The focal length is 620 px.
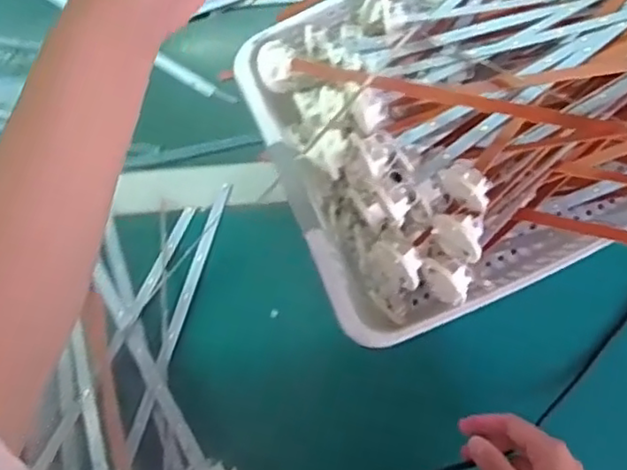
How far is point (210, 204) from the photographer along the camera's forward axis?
59.1 centimetres

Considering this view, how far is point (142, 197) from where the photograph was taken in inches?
23.51

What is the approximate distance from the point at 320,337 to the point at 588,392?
22.7 centimetres

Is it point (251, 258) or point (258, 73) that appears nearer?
point (258, 73)

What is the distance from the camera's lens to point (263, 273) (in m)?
0.570

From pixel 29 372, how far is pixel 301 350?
24.5 centimetres

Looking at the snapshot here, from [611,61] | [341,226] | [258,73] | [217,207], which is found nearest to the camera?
[611,61]

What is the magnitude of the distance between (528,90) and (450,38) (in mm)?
87

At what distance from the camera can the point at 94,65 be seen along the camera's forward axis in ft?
0.964

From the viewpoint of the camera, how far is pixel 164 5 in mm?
289

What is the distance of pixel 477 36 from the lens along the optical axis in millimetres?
455

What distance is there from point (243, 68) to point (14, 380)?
246 mm

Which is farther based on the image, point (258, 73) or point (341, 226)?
point (341, 226)

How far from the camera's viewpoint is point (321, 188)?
52.2 cm

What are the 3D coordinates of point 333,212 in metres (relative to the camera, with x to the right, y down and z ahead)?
(0.020, -0.021, 0.526)

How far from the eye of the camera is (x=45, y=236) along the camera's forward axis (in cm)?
33.0

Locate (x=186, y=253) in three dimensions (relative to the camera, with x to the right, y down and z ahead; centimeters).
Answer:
(-10.6, 1.1, 58.2)

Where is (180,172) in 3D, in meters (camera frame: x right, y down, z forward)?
(-0.119, -0.063, 0.605)

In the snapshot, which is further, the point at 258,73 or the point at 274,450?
the point at 274,450

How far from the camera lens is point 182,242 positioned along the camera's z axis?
58.6 centimetres

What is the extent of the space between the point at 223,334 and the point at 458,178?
0.266 m

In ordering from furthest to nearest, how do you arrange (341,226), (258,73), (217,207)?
(217,207) > (341,226) > (258,73)

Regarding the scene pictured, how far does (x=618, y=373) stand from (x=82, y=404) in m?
0.431
